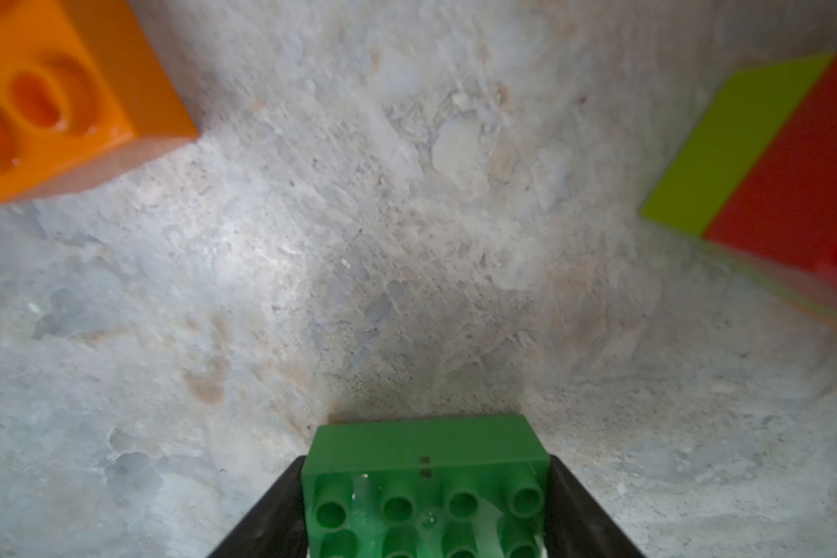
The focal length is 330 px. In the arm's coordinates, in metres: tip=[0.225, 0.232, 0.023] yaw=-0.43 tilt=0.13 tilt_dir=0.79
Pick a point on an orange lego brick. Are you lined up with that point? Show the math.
Orange lego brick: at (76, 111)
Spot straight below the gripper: (424, 468)
Gap right in the picture ≈ -0.057 m
Gap up in the picture ≈ 0.086 m
Picture right, in the arm's axes = (cos(yaw), sin(yaw)) = (cos(-0.43), sin(-0.43)) = (0.909, -0.417)
Picture up, in the arm's axes = (-sin(yaw), cos(yaw)) = (0.417, 0.909)
Move = gap right × picture right + gap up × picture up = -0.057 × (0.909, -0.417) + 0.086 × (0.417, 0.909) = (-0.016, 0.102) m
Target = tip + move = (0.225, 0.232) + (-0.016, 0.102) = (0.209, 0.334) m
Distance to move = √((-0.016)² + 0.102²) = 0.103 m
Lined up (within 0.02 m)? 0.103 ≥ 0.02, so no
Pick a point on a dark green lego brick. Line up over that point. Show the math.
Dark green lego brick: at (414, 488)
Spot straight below the gripper: (424, 468)
Gap right in the picture ≈ -0.003 m
Gap up in the picture ≈ 0.007 m, ignoring height (the point only appears below the landing spot because of the viewpoint)
Picture right, in the arm's axes = (cos(yaw), sin(yaw)) = (cos(-0.43), sin(-0.43)) = (0.909, -0.417)
Picture up, in the arm's axes = (-sin(yaw), cos(yaw)) = (0.417, 0.909)
Move = gap right × picture right + gap up × picture up = -0.003 × (0.909, -0.417) + 0.007 × (0.417, 0.909) = (0.000, 0.008) m
Target = tip + move = (0.225, 0.232) + (0.000, 0.008) = (0.225, 0.240) m
Distance to move = √(0.000² + 0.008²) = 0.008 m
Lined up already (within 0.02 m)? 0.008 < 0.02, so yes
